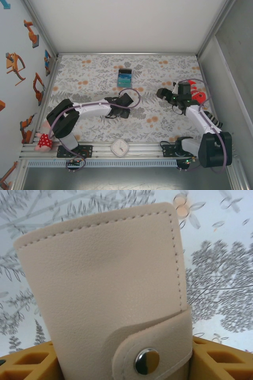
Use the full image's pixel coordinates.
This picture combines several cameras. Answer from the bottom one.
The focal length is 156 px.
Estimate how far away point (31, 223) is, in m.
0.111
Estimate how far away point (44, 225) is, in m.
0.111
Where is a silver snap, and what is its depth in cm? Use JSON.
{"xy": [147, 361], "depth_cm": 5.5}
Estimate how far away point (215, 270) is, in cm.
11.3
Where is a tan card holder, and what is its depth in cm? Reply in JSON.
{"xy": [106, 293], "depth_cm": 5.4}
